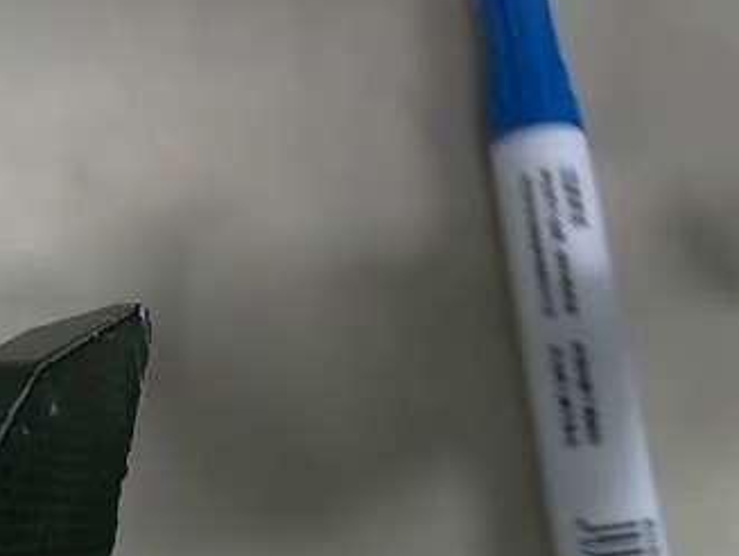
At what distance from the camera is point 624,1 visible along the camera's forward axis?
0.139 metres

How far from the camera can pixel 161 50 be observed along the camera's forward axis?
13.2 centimetres

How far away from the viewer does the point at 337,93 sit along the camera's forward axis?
13.2 centimetres

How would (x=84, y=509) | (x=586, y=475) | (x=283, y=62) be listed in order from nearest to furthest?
(x=84, y=509) → (x=586, y=475) → (x=283, y=62)

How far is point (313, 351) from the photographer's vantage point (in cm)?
12.1

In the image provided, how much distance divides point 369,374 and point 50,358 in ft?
0.175

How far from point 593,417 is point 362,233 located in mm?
40

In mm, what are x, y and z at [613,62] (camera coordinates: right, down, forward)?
(38, -34, 136)

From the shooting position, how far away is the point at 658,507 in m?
0.112

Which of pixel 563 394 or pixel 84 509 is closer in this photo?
pixel 84 509

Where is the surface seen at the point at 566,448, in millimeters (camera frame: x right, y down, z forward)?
(25, 22, 113)

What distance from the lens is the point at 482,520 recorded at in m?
0.118

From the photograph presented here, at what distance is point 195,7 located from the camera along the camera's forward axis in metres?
0.134

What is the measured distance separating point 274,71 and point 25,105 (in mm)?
37

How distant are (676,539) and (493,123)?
0.203 feet

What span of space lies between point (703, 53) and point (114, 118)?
0.091 meters

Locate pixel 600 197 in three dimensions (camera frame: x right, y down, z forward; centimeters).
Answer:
(3.4, -1.2, 13.1)

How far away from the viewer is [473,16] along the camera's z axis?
13.6 centimetres

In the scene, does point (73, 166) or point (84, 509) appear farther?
point (73, 166)

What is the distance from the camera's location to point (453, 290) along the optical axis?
0.125m

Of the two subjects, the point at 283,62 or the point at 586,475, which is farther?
the point at 283,62

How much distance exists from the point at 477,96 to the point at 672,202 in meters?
0.033

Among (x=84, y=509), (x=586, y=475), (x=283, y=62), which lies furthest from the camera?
(x=283, y=62)
